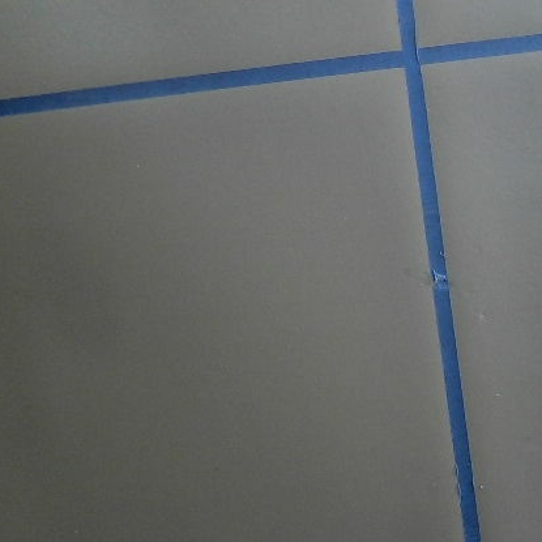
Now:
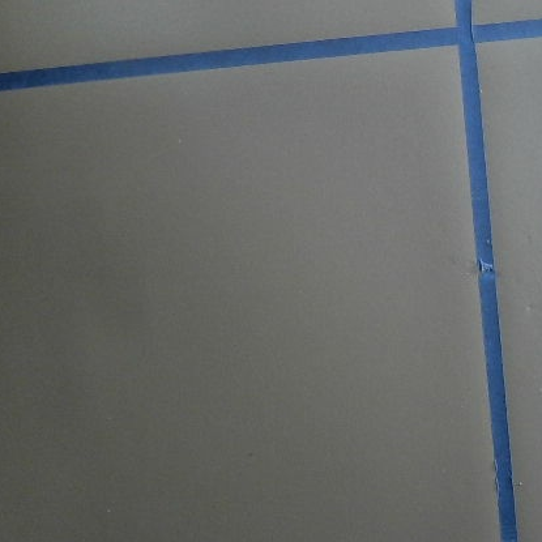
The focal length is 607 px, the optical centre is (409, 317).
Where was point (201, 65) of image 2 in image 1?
[157, 93]
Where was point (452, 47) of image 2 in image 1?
[399, 69]
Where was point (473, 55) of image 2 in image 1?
[419, 76]
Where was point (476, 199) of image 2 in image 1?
[427, 213]
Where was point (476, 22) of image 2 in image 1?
[420, 45]
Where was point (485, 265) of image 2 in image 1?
[438, 276]
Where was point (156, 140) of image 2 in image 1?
[114, 165]
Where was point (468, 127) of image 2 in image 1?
[417, 144]
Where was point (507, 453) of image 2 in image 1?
[467, 458]
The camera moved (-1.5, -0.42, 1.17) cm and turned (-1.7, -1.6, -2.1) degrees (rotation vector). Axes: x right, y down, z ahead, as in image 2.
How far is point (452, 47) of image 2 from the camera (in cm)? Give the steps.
In image 1: (399, 69)
Lens distortion: small
Corrected for the turn = (399, 69) rotated by (1.7, 1.6, 2.1) degrees = (425, 48)
Shift in x = 425 - 452 = -27 px
Pixels from centre = 425 - 409 = 16 px
Depth = (focal length · move right - pixels from centre · move ahead) / shift = (607 · (-1.5) - 16 · 1.17) / (-27) = (-910.5 - 18.72) / (-27) = -929.22 / (-27) = 34.4 cm
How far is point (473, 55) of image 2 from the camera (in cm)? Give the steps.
In image 1: (419, 76)
Lens distortion: small
Corrected for the turn = (419, 76) rotated by (1.7, 1.6, 2.1) degrees = (445, 55)
Shift in x = 445 - 473 = -28 px
Pixels from centre = 445 - 409 = 36 px
Depth = (focal length · move right - pixels from centre · move ahead) / shift = (607 · (-1.5) - 36 · 1.17) / (-28) = (-910.5 - 42.12) / (-28) = -952.62 / (-28) = 34.0 cm
